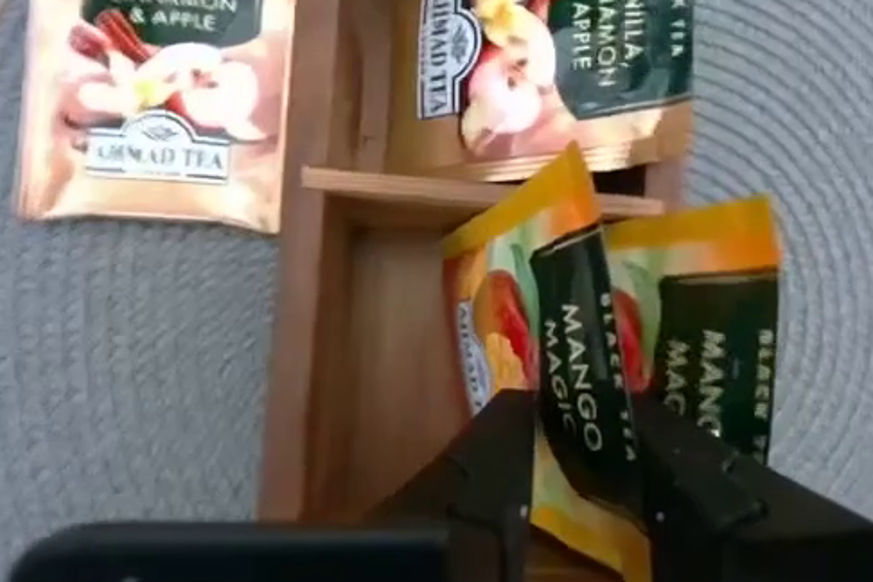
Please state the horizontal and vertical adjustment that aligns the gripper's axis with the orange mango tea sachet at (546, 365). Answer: 0.5 centimeters left and 1.2 centimeters up
